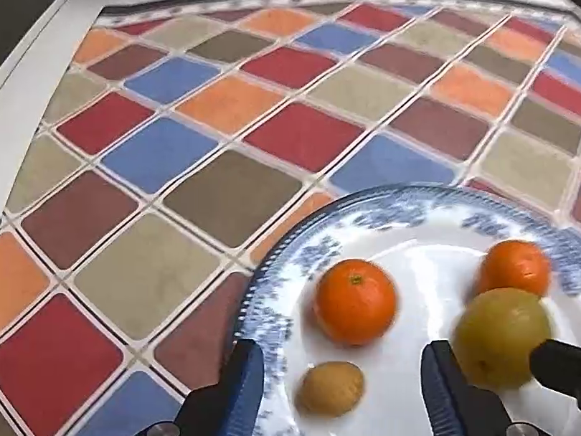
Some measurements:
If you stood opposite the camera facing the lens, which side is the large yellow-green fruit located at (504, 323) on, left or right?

Left.

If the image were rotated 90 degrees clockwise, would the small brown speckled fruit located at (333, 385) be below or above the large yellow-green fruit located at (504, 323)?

Above.

